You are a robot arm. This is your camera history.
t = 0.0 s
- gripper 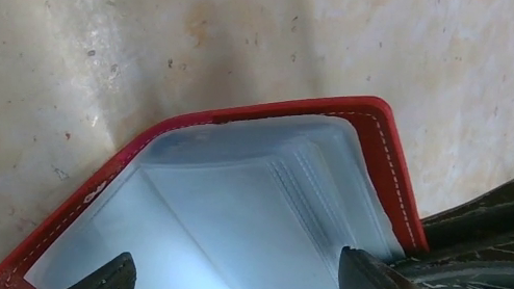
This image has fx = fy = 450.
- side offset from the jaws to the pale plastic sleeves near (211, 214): Left by 1.1 cm.
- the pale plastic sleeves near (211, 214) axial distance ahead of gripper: 1.6 cm.
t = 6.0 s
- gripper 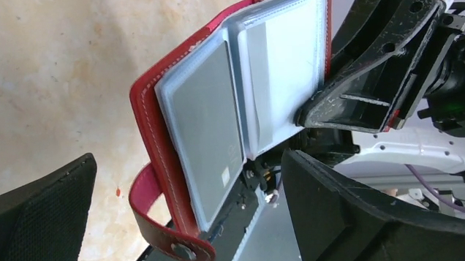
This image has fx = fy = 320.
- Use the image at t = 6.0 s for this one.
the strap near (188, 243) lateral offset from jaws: Left by 0.2 cm.
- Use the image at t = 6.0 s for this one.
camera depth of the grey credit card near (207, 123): 15.4 cm.
